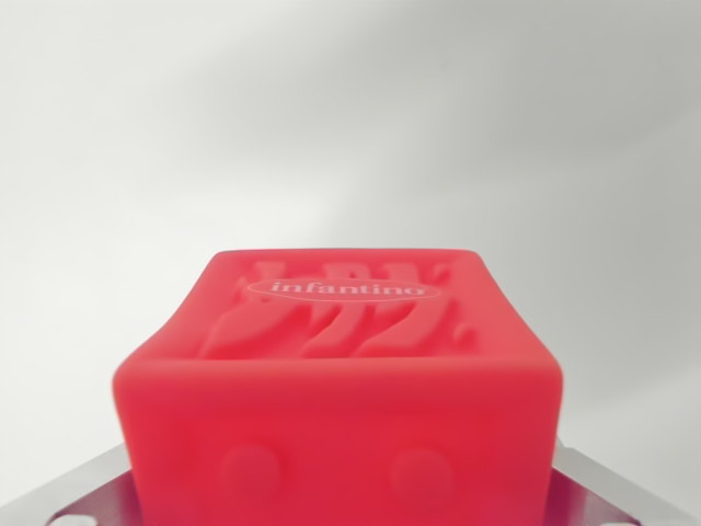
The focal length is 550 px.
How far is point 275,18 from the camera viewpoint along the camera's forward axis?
0.733 ft

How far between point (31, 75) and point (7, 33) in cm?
1.8

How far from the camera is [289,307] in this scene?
3.20 inches

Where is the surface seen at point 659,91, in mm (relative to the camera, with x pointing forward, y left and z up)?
(230, -124, 71)

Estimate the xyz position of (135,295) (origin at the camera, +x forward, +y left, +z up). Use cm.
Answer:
(25.8, 10.4, -1.4)

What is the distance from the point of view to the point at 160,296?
25.8 cm

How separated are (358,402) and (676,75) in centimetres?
22.7

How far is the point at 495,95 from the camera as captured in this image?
231 mm

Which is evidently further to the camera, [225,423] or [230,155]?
[230,155]

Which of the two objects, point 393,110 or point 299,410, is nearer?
point 299,410

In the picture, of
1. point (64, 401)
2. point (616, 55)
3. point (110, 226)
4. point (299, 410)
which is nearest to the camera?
point (299, 410)

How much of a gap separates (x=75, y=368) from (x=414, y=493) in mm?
244

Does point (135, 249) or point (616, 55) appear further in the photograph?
point (135, 249)

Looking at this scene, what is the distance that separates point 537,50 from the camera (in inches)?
8.90

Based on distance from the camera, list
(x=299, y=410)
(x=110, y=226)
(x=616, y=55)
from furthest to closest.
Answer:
(x=110, y=226) → (x=616, y=55) → (x=299, y=410)

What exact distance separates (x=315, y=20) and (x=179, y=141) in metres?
0.076

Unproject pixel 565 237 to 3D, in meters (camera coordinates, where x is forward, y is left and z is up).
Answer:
(0.248, -0.092, 0.012)

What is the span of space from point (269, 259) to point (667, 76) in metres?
0.205

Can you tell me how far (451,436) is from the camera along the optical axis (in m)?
0.070

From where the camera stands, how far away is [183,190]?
24.3cm

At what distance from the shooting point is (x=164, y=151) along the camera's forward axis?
23.9cm

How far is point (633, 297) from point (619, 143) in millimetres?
71

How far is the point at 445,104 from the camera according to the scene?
232mm
